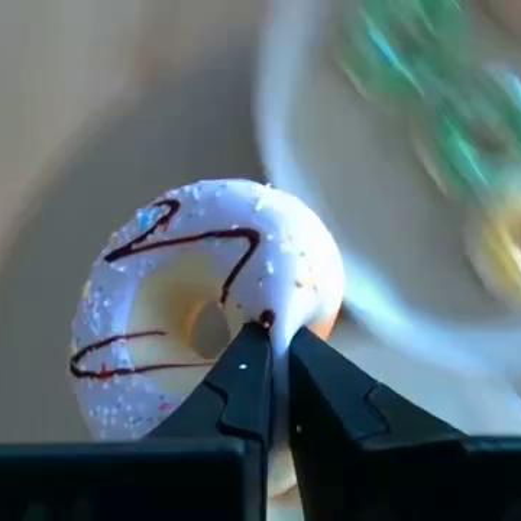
How far ahead, along the approach direction, is the white donut at (229, 245) from the gripper fingers? A rough figure will do.
9 millimeters
Looking down from my wrist, is the white donut at (229, 245) off to my left?
yep
In the tool frame, what's the up/down move from the current aim to the white donut at (229, 245)? A rough figure will do.
21 millimeters up
